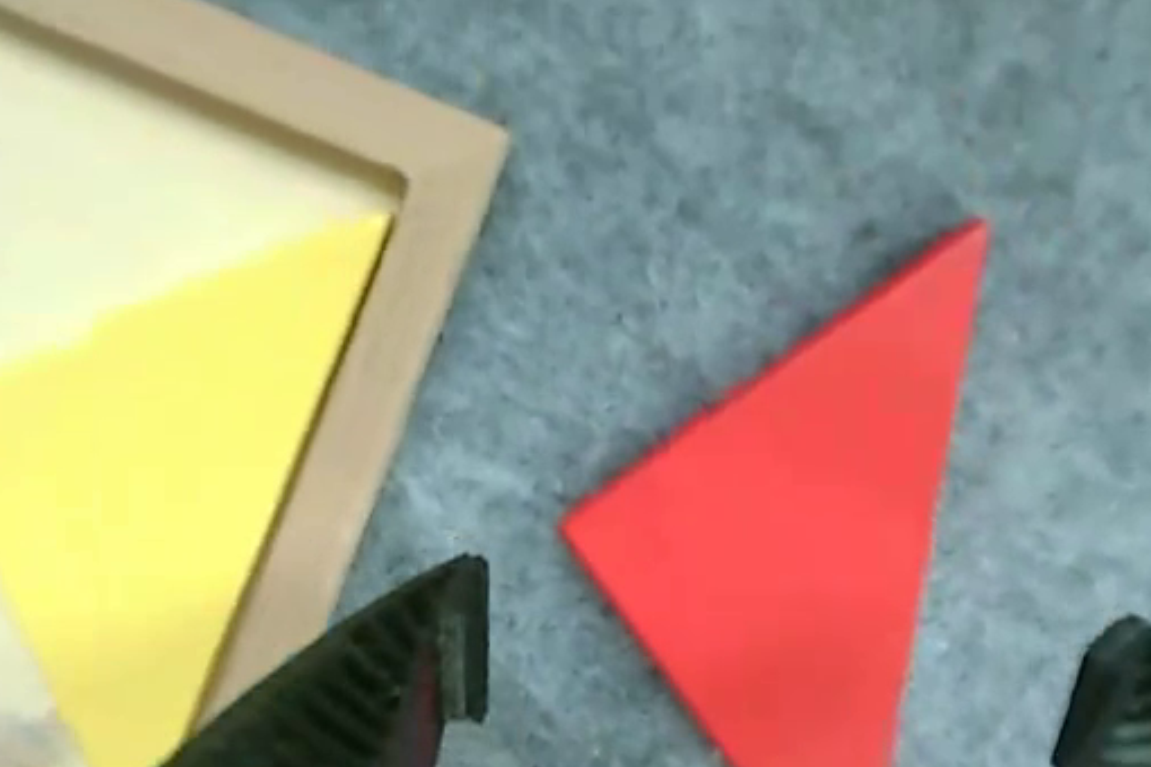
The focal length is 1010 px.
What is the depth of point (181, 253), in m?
0.137
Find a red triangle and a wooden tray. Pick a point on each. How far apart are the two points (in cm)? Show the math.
Red triangle: pixel (797, 508), depth ≈ 13.5 cm
Wooden tray: pixel (380, 362), depth ≈ 13.4 cm
Difference in the image plane ≈ 5.8 cm
Depth difference = 13.5 - 13.4 = 0.1 cm
Straight-line distance = √(difference in the image plane² + depth difference²) = √(5.8² + 0.1²) = 5.8 cm
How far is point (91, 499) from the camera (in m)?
0.136
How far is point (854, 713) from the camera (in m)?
0.138
